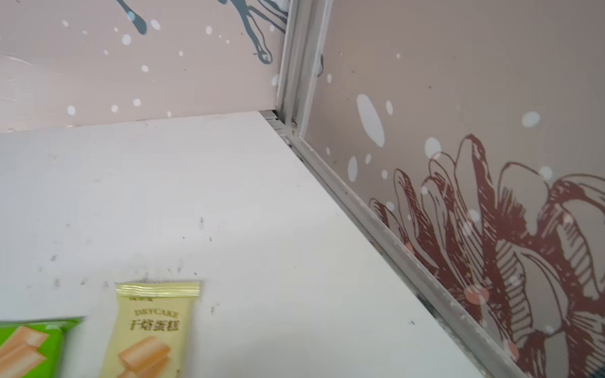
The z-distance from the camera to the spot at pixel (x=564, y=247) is 0.284 metres.
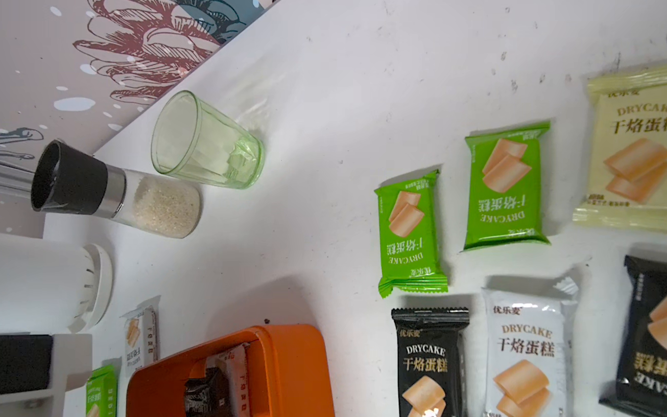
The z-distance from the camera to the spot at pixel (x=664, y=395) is 0.133 metres.
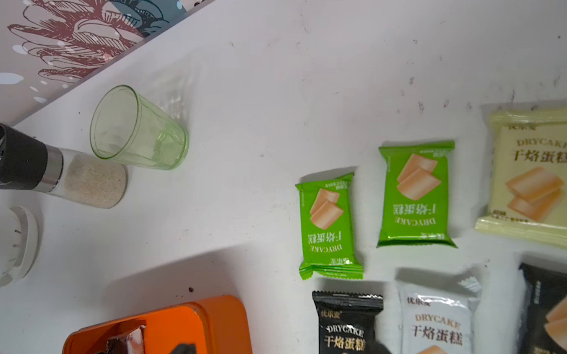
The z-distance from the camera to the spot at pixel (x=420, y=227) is 0.208 metres.
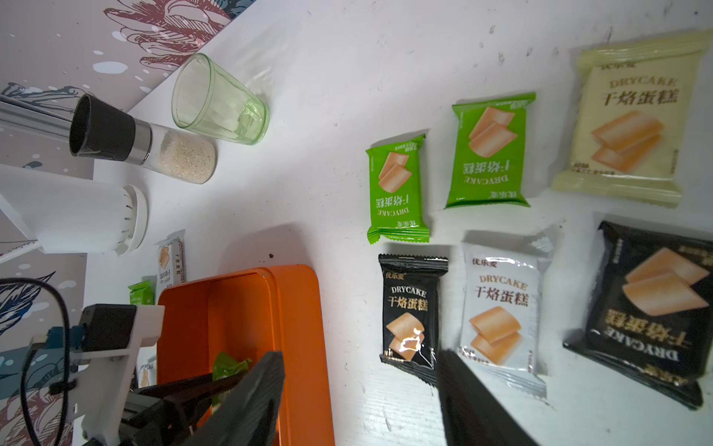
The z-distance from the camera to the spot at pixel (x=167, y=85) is 0.451 metres.
